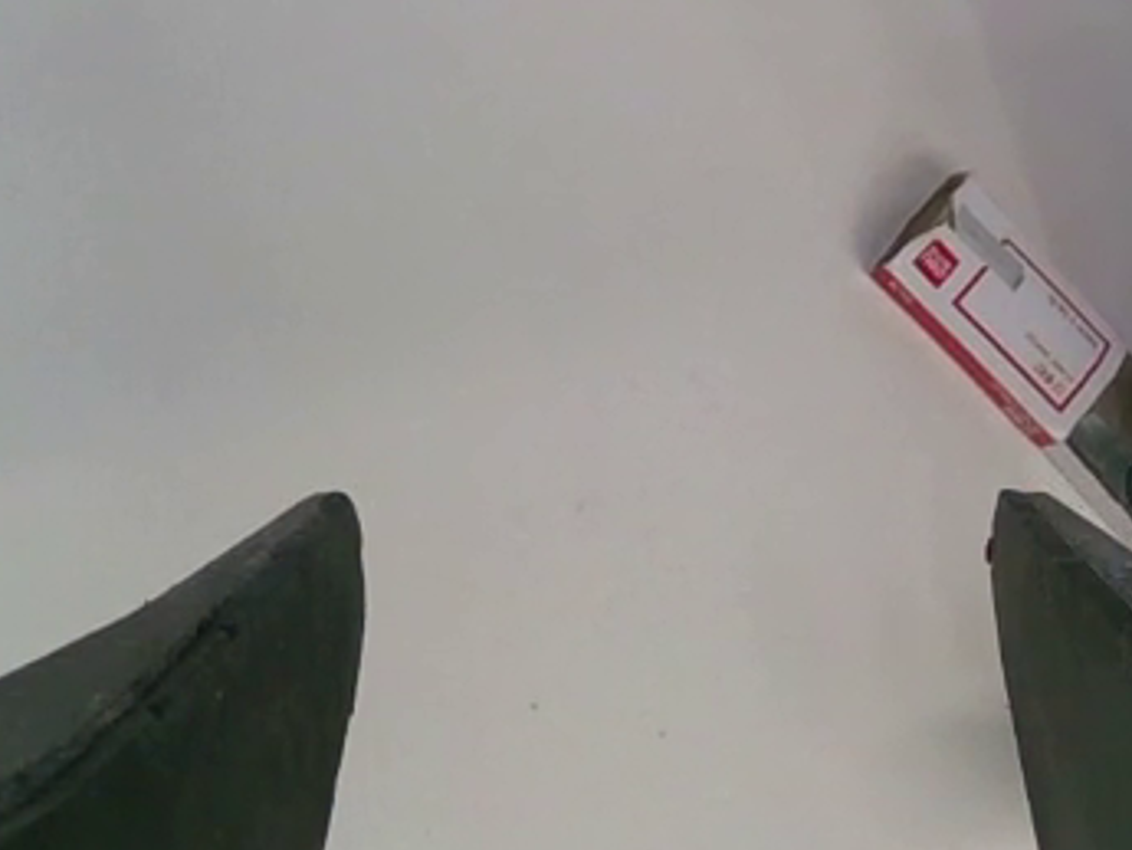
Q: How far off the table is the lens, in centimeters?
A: 30.0 cm
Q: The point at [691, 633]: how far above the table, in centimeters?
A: 0.0 cm
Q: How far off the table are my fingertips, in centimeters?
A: 16.5 cm
